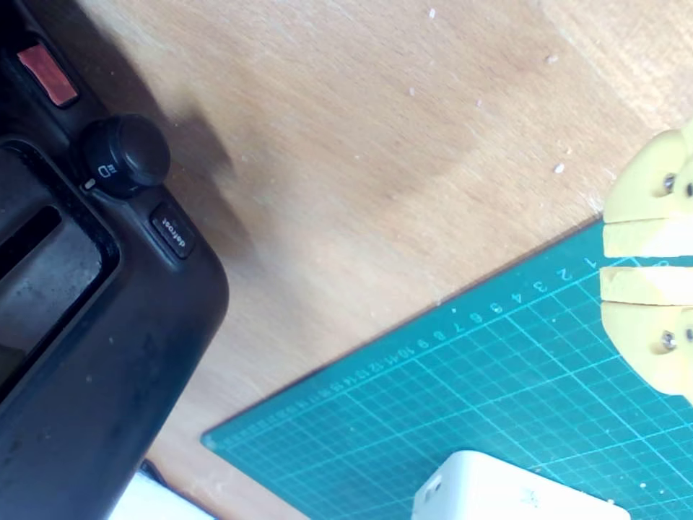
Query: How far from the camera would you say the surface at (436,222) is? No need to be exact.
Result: 30 cm.
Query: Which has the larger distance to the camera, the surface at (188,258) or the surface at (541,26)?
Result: The surface at (188,258).
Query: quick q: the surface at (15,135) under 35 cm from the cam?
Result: Yes.
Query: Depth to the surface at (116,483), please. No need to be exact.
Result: 23 cm.
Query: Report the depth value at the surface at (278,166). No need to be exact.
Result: 30 cm.
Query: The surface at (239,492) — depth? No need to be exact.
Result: 59 cm.
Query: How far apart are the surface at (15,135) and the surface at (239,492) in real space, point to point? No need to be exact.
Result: 48 cm.
